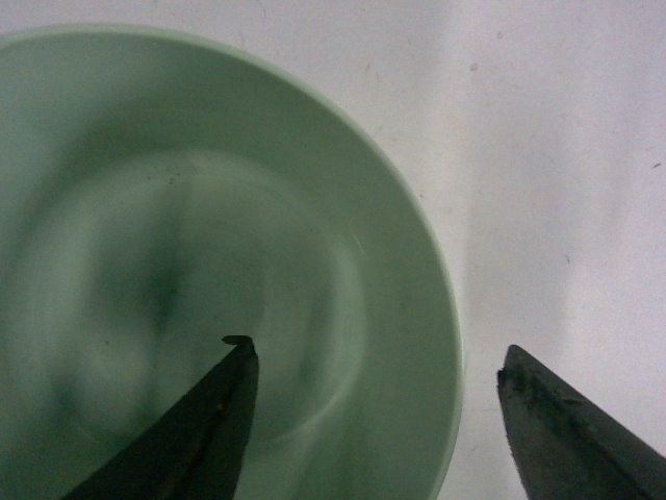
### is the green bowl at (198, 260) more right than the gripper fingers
No

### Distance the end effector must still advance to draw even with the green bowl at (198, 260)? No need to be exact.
Approx. 0.03 m

